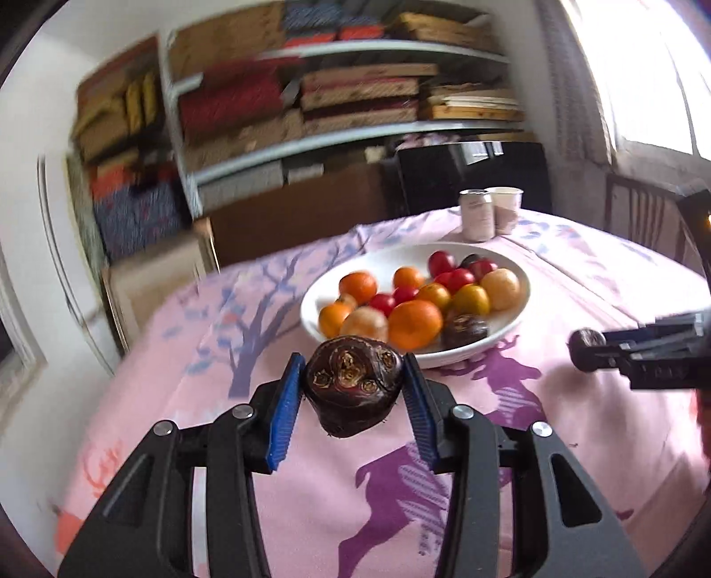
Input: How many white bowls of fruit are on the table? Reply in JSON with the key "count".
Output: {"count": 1}
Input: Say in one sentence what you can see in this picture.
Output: A gripper holds a dark, shiny, knobbly fruit above a table with a pink patterned cloth, in front of a white bowl of colourful fruit.
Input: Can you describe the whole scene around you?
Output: You are at a table covered with a pink cloth printed with purple animals and a tree, with a bowl of fruit, a can and a cup on it. Another black gripper reaches in from the right, near a dark round object. Behind the table are shelves stacked with boxes, and bright light comes through a window on the right.
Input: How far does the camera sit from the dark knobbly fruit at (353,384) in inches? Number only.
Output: 4.1
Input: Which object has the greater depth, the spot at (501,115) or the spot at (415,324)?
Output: spot at (501,115)
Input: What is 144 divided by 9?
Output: 144 divided by 9 is 16.
